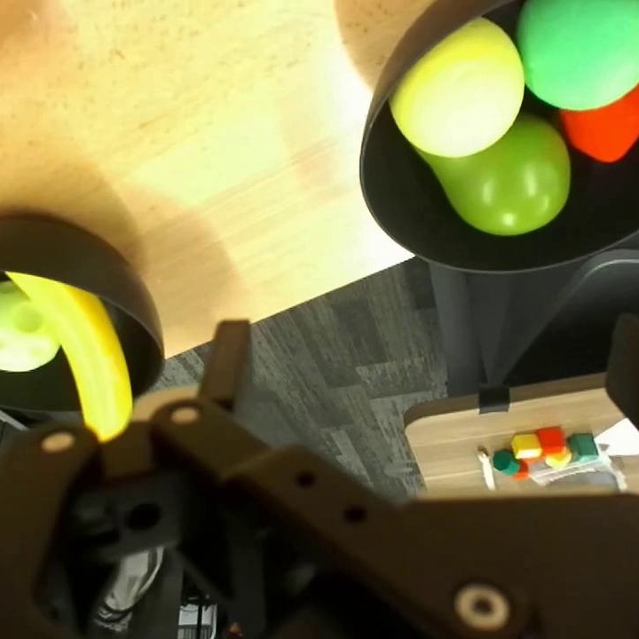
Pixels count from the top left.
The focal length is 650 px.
What's the actual width across the yellow round fruit in inches?
2.3
